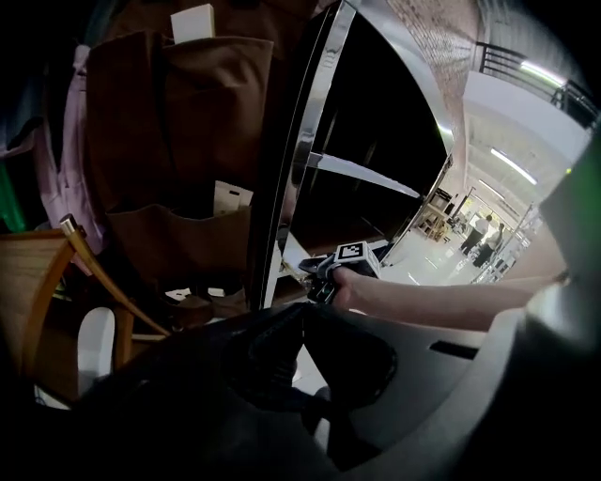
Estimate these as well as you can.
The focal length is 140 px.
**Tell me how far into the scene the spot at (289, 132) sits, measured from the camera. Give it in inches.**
around 6 inches

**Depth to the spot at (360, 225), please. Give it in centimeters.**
around 78 centimeters

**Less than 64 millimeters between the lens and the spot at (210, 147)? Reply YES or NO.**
NO

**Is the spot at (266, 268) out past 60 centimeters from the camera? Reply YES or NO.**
NO

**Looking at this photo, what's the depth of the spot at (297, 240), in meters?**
around 0.52 meters

